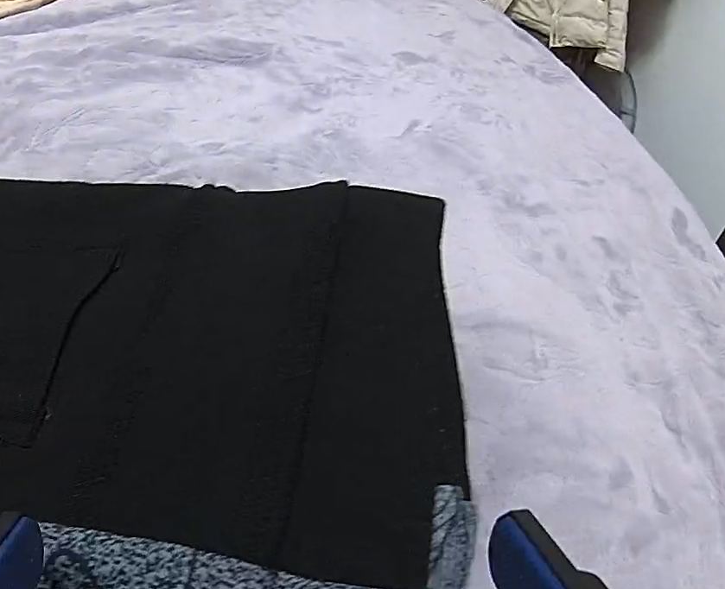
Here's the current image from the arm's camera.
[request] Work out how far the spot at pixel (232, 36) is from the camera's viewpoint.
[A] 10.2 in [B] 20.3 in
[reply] [B]
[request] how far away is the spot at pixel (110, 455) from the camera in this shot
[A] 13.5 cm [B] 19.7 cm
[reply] [A]
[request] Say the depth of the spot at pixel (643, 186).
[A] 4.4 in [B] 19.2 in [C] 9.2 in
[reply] [B]
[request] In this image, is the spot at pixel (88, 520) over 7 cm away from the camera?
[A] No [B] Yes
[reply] [B]
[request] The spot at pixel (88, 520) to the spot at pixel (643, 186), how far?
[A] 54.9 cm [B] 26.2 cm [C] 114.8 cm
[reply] [A]
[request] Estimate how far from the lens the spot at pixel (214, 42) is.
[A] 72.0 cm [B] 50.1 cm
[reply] [B]
